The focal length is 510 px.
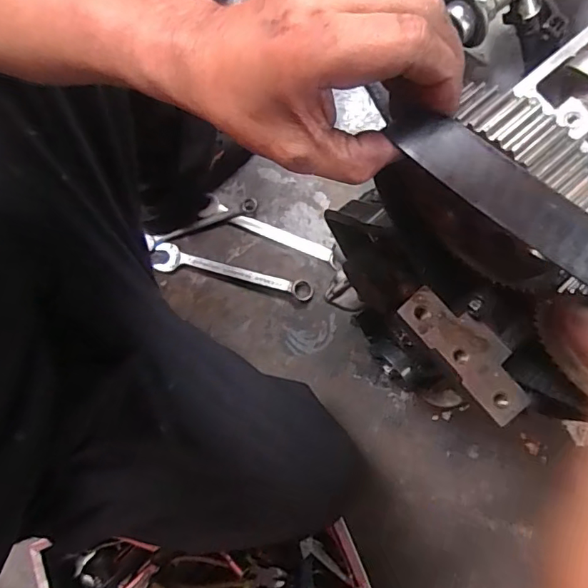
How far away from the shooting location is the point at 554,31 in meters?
0.306

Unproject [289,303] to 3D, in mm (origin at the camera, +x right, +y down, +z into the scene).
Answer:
(-8, 16, 846)

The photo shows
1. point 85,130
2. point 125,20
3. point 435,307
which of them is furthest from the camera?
point 85,130

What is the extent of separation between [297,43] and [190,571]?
0.666 m

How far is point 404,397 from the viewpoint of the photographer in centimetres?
81.3

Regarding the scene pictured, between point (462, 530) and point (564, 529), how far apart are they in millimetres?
673

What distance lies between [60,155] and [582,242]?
434mm

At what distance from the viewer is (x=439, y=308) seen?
34.8 centimetres

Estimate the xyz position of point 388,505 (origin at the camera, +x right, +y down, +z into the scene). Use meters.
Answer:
(0.150, 0.335, 0.809)

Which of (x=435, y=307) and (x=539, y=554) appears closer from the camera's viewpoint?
(x=539, y=554)

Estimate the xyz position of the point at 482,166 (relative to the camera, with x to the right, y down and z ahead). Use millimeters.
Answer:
(84, -57, 227)

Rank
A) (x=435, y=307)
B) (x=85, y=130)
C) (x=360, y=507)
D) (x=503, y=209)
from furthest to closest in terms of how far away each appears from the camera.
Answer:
1. (x=360, y=507)
2. (x=85, y=130)
3. (x=435, y=307)
4. (x=503, y=209)

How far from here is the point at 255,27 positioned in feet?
0.707

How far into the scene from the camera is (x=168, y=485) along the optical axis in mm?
487

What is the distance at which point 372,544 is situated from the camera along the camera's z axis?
78.8cm

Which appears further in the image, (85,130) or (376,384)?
(376,384)

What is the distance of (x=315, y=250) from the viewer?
867 millimetres

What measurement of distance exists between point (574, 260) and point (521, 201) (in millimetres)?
33

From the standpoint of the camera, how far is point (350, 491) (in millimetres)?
665

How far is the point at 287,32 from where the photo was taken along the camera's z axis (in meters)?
0.201

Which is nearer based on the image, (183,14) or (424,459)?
(183,14)

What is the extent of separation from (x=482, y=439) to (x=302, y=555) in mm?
336

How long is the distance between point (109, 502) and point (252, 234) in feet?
1.653
